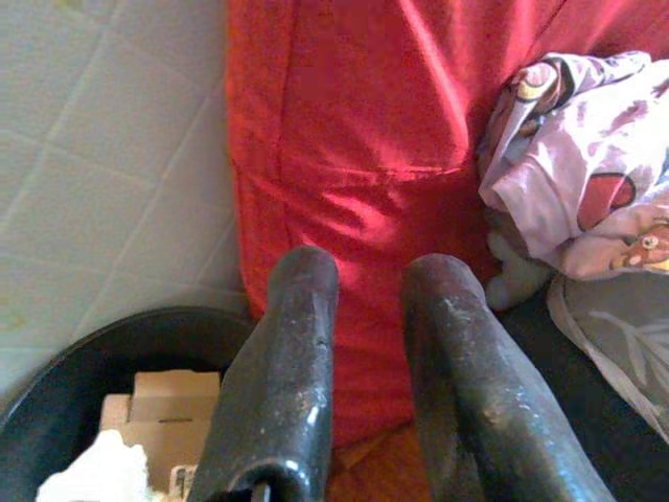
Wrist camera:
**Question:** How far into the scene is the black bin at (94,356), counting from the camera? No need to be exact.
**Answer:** 48 centimetres.

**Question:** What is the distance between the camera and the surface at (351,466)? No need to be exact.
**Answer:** 65 centimetres.

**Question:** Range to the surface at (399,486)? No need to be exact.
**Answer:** 61 centimetres.

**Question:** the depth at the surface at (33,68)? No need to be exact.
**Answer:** 32 centimetres.

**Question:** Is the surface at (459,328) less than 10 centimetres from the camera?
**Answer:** Yes.

